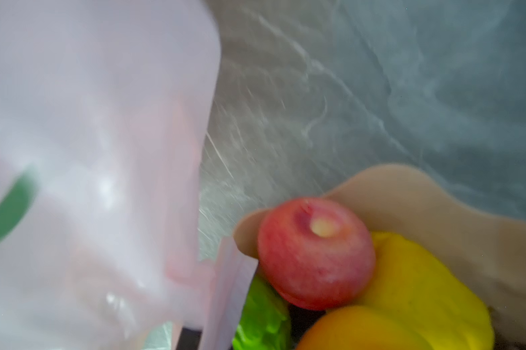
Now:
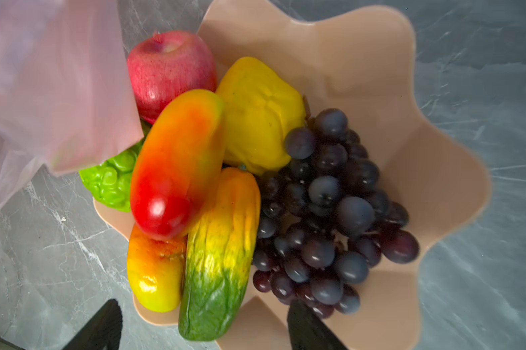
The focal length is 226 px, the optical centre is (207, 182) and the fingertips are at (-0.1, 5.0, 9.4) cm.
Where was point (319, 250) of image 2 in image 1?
out of view
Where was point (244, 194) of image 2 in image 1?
out of view
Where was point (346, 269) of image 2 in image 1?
out of view
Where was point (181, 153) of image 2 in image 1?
out of view
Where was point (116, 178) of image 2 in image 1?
out of view
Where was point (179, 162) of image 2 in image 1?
out of view
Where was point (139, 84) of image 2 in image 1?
[286, 265]
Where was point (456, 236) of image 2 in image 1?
out of view
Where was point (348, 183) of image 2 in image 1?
out of view
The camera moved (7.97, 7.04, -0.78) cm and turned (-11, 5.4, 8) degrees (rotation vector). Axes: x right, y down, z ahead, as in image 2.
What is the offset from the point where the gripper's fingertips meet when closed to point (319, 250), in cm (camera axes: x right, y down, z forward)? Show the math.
Same point in image 1: out of view, so can't triangulate
Depth by eye ≈ 13.4 cm
Right of the camera ≈ 6.7 cm
Down from the camera ≈ 3.8 cm
Offset = (right, down, depth) − fingertips = (6.7, 3.8, 13.4) − (-0.1, 5.0, 9.4) = (6.8, -1.2, 4.0) cm
Would the fingertips close on that exact spot? no
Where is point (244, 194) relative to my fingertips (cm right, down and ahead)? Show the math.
Same point in image 1: out of view, so can't triangulate
Depth by eye ≈ 14.4 cm
Right of the camera = (x − centre x) × depth ÷ focal length = (244 − 207) × 14.4 ÷ 226 = 2.4 cm
Down from the camera = (y − centre y) × depth ÷ focal length = (194 − 182) × 14.4 ÷ 226 = 0.8 cm
Offset = (right, down, depth) − fingertips = (2.4, 0.8, 14.4) − (-0.1, 5.0, 9.4) = (2.5, -4.2, 5.0) cm
Would the fingertips close on that exact spot? no
